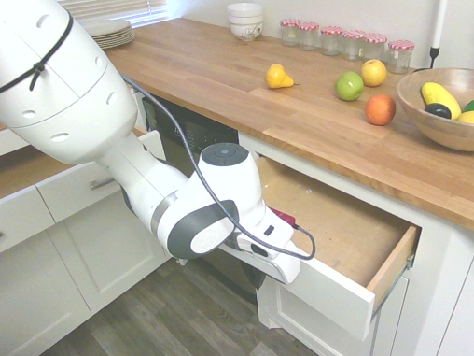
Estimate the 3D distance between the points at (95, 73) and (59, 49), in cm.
3.4
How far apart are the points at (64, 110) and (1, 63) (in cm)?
5.5
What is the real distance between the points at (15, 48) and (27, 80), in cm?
2.5
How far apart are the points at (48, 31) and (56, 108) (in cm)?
6.2
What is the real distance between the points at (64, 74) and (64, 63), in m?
0.009
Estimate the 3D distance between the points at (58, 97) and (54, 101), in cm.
0.4
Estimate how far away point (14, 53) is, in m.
0.27
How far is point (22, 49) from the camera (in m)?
0.28
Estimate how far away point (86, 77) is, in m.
0.31
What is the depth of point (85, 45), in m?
0.32
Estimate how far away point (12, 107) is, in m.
0.29
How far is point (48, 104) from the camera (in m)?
0.30
